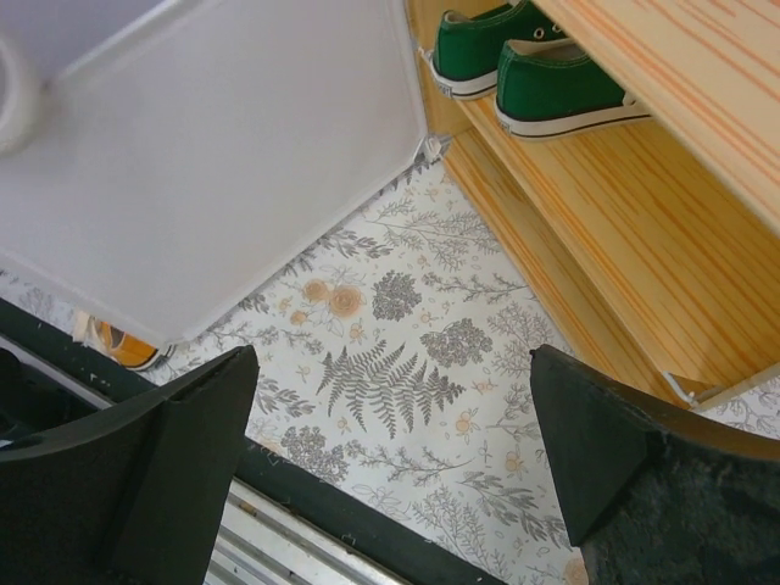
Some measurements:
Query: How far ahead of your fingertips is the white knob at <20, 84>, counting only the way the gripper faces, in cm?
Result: 18.6 centimetres.
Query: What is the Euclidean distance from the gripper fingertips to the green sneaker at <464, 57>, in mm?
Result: 347 millimetres.
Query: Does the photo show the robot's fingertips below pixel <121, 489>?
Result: No.
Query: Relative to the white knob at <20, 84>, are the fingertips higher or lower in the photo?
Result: Lower.
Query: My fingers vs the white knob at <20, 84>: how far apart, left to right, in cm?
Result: Left: 21.5 centimetres.
